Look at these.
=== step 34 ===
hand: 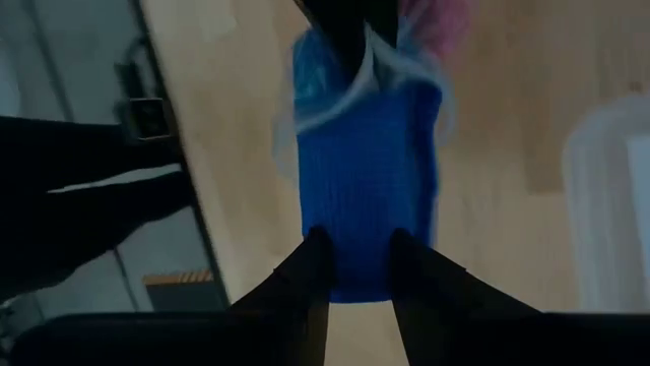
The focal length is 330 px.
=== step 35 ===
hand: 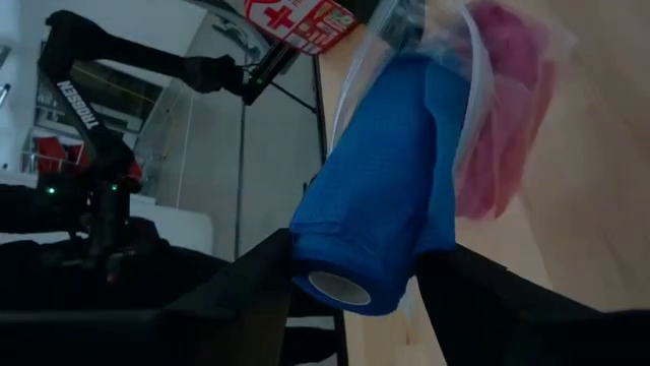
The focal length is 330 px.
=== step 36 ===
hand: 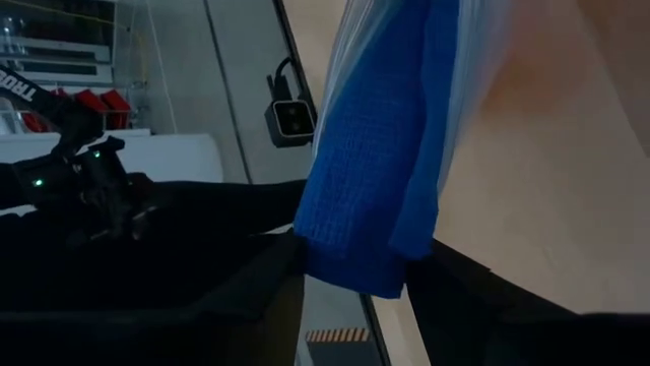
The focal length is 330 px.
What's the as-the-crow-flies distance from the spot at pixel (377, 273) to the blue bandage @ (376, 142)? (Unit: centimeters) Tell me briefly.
Estimated: 3.6 cm.
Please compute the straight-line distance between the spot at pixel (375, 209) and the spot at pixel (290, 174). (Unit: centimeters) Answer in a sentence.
It comes to 180.6 cm.
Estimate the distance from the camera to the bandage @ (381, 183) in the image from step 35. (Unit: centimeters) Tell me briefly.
About 9.5 cm from the camera.
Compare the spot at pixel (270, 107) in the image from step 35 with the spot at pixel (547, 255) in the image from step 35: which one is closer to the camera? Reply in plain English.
Closer: the spot at pixel (547, 255) in the image from step 35
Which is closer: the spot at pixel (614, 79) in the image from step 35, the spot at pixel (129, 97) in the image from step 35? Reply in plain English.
The spot at pixel (614, 79) in the image from step 35, by the look of it.
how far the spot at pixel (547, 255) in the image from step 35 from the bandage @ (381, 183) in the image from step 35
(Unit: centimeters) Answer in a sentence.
They're about 24.4 cm apart.
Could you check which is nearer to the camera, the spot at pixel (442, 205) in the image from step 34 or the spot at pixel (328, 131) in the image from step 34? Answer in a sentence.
The closer one is the spot at pixel (328, 131) in the image from step 34.
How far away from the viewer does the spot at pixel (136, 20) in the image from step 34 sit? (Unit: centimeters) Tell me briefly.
36.4 cm from the camera.
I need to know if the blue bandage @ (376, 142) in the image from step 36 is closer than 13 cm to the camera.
Yes.
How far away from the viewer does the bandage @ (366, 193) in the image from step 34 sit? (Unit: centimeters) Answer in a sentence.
It's roughly 9.2 cm from the lens.
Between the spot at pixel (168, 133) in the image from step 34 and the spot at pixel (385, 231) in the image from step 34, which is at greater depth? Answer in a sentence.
The spot at pixel (168, 133) in the image from step 34 is more distant.
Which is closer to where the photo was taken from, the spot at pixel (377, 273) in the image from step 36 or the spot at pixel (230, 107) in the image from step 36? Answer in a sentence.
The spot at pixel (377, 273) in the image from step 36 is closer to the camera.
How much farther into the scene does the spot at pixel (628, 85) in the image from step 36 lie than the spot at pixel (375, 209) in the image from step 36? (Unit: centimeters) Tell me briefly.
Something like 7.6 cm.
